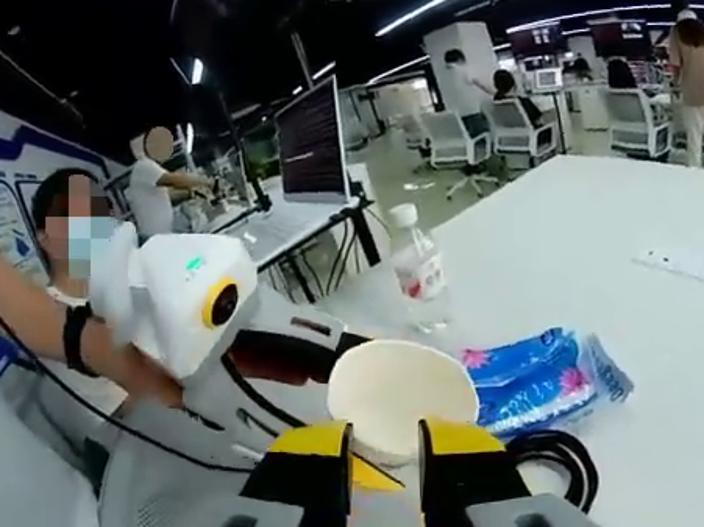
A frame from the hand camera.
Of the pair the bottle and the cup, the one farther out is the bottle.
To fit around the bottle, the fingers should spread 5.5cm.
